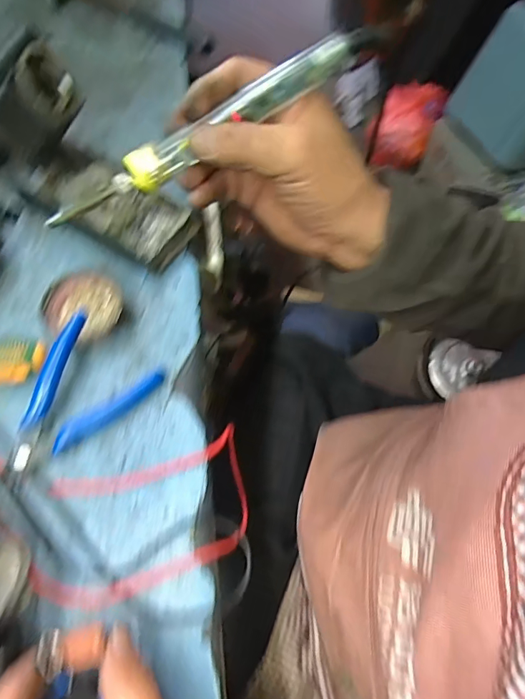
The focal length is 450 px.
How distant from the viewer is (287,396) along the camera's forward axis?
0.523 m

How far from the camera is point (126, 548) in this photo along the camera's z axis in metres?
0.287

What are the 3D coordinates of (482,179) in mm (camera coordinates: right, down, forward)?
(633, -491, 1281)

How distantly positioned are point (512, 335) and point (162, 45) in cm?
50.3

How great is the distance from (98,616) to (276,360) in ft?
1.201

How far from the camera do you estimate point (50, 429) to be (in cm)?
31.6

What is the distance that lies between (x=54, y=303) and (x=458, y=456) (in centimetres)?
31.8

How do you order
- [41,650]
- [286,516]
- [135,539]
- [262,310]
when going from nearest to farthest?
[41,650] → [135,539] → [286,516] → [262,310]

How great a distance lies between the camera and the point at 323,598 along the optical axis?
32.3 cm

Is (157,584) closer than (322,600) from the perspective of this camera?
Yes

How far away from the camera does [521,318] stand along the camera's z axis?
1.143 feet

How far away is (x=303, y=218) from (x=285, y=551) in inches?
11.91

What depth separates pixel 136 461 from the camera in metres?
0.312

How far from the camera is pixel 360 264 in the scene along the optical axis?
12.77 inches

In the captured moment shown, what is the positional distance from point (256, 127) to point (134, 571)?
0.276 meters

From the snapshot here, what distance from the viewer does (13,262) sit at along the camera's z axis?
1.292 ft

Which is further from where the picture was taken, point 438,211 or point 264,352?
point 264,352

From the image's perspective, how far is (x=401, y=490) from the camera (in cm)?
30.5

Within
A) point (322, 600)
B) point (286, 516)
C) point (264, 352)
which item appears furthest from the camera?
point (264, 352)

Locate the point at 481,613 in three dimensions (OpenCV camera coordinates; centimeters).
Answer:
(10.1, 12.2, 20.6)

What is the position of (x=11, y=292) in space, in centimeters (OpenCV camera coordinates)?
(-21.5, -4.9, 38.0)

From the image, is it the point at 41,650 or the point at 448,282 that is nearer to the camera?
the point at 41,650

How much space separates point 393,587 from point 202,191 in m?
0.276
